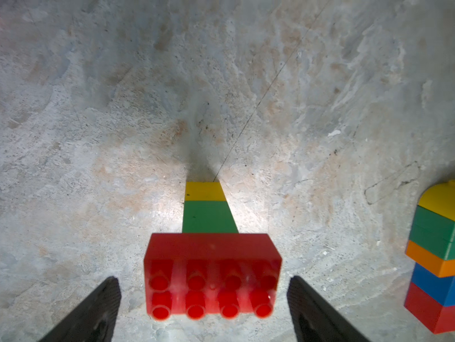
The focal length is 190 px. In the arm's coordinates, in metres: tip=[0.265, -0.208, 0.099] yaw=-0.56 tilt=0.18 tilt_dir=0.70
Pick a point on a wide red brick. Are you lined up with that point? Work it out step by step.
Wide red brick: pixel (213, 275)
Going straight down, the gripper lands at: (203, 283)
Offset right in the picture ≈ 0.004 m
Offset up in the picture ≈ 0.010 m
Picture right, in the arm's axes = (cos(yaw), sin(yaw)) = (cos(-0.56), sin(-0.56)) = (0.847, -0.531)
Picture up, in the arm's axes = (-sin(yaw), cos(yaw)) = (0.531, 0.847)
Move = offset right * picture right + offset up * picture up = 0.004 * (0.847, -0.531) + 0.010 * (0.531, 0.847) = (0.009, 0.006) m
Goal = tip + move = (0.265, -0.208) + (0.009, 0.006) = (0.274, -0.202) m
Length of the move = sqrt(0.009^2 + 0.006^2) = 0.011 m
Lined up (within 0.02 m)? 0.011 < 0.02, so yes
